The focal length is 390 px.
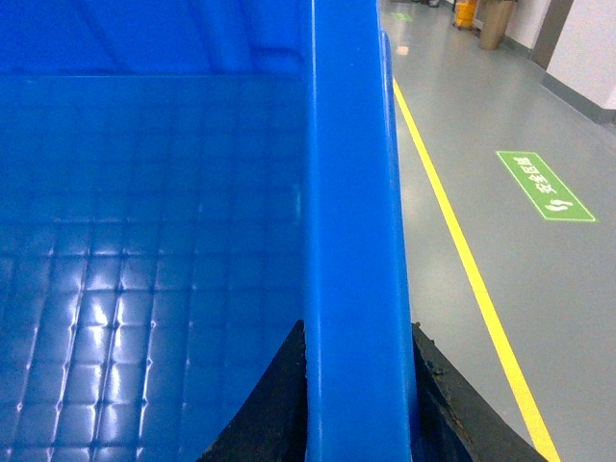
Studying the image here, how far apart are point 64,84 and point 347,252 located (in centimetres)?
29.5

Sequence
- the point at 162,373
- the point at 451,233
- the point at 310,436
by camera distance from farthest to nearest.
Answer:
the point at 451,233 > the point at 162,373 > the point at 310,436

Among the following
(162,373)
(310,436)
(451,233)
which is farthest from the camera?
(451,233)

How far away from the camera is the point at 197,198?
9.57 inches

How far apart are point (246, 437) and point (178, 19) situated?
9.51 inches

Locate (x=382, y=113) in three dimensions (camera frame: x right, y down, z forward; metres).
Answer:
(0.014, -0.026, 0.080)

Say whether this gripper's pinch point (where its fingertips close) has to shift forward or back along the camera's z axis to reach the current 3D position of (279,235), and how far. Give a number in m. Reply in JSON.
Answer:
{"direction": "forward", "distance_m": 0.135}

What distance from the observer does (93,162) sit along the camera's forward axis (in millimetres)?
250

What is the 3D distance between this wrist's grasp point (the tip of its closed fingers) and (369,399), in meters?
0.036

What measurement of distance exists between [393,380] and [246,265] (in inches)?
6.83

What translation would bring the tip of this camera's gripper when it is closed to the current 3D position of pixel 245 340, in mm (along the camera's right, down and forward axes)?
(-47, 33, 116)

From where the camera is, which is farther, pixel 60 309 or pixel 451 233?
pixel 451 233

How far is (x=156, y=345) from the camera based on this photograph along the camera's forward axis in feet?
0.712

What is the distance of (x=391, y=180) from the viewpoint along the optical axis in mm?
75

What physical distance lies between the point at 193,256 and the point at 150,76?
0.134 meters

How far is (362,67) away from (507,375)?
1407mm

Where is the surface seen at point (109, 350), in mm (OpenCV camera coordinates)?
(-114, 62, 216)

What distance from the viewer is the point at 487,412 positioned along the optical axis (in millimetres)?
69

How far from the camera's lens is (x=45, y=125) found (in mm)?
260

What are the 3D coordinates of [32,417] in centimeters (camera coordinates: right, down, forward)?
(-15.2, 9.6, 20.9)

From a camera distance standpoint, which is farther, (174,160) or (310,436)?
(174,160)

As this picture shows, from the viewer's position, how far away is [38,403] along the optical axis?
0.686ft

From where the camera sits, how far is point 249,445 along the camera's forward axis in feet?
0.200

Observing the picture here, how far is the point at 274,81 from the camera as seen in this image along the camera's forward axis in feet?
0.864

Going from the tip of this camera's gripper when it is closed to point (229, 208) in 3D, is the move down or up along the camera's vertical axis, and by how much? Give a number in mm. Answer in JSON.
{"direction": "up", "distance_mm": 42}

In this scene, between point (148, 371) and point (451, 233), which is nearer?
point (148, 371)
